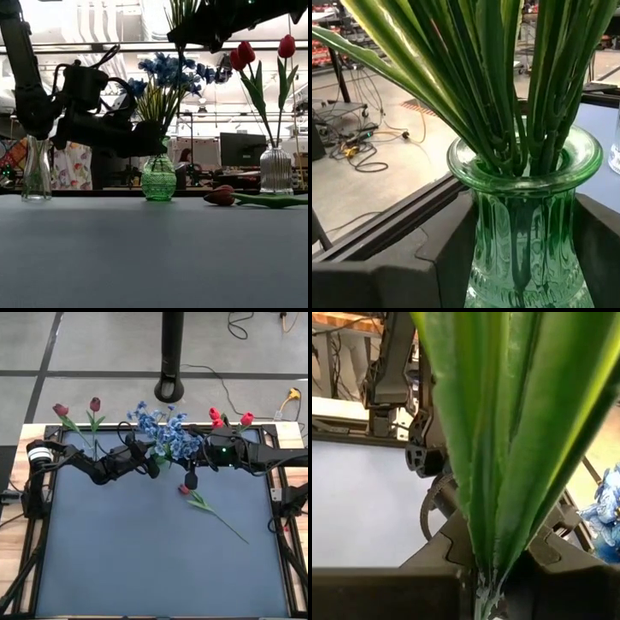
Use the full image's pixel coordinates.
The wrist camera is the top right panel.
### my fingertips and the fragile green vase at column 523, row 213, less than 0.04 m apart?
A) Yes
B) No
A

